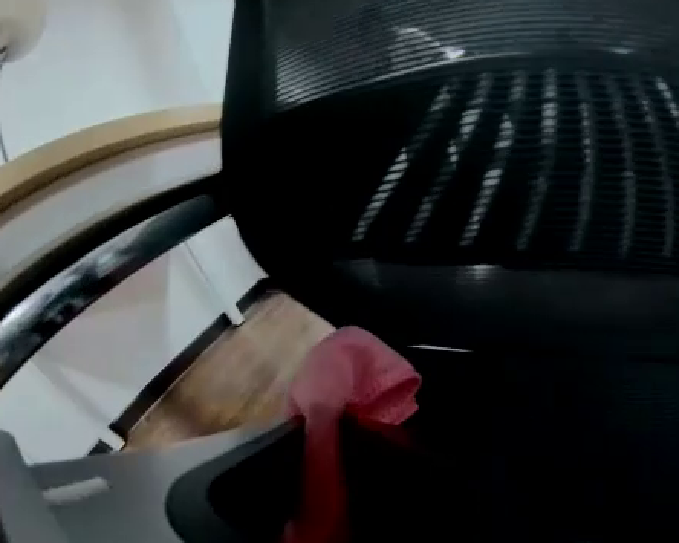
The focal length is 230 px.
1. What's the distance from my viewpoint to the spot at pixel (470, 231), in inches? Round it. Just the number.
5
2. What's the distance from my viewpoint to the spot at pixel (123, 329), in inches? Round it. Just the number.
31
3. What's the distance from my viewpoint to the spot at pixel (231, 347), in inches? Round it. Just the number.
43
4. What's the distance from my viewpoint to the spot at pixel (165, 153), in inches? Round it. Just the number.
8
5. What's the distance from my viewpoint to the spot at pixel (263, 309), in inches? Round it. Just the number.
53
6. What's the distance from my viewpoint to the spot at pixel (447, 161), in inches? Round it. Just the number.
4
